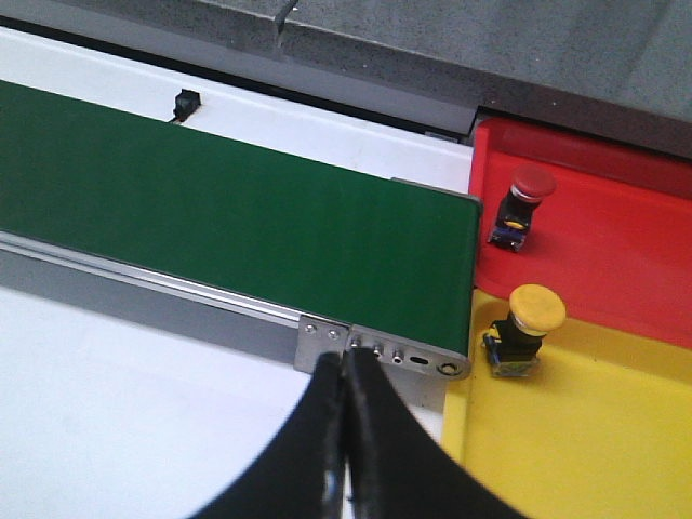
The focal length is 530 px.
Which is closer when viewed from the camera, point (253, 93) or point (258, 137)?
point (258, 137)

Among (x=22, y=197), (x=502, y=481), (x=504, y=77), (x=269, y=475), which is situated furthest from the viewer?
(x=504, y=77)

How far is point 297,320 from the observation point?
13.77 inches

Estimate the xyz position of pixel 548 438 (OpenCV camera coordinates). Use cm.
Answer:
(14.6, 13.5, 37.9)

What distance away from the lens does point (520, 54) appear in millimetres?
562

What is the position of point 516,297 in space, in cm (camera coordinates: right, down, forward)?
(11.9, 3.5, 36.6)

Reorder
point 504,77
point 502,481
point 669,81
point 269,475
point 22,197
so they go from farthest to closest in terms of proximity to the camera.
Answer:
point 669,81, point 504,77, point 22,197, point 502,481, point 269,475

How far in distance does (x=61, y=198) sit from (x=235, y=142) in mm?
138

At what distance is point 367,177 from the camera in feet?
1.440

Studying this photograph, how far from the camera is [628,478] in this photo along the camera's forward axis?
1.201 feet

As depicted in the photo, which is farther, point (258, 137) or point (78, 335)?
point (258, 137)

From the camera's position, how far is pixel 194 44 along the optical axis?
605 millimetres

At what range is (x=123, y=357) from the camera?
1.261 ft

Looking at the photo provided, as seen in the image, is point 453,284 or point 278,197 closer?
point 453,284

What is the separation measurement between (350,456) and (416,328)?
10.30 inches

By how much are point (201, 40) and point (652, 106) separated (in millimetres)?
474

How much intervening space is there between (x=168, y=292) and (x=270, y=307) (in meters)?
0.071

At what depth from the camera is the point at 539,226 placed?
52.5 cm

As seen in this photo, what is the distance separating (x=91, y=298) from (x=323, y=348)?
19.2cm

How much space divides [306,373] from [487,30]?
42.7cm

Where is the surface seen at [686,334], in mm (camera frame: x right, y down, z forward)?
(290, 74, 454)

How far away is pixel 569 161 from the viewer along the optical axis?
22.99 inches

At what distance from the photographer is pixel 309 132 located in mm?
587
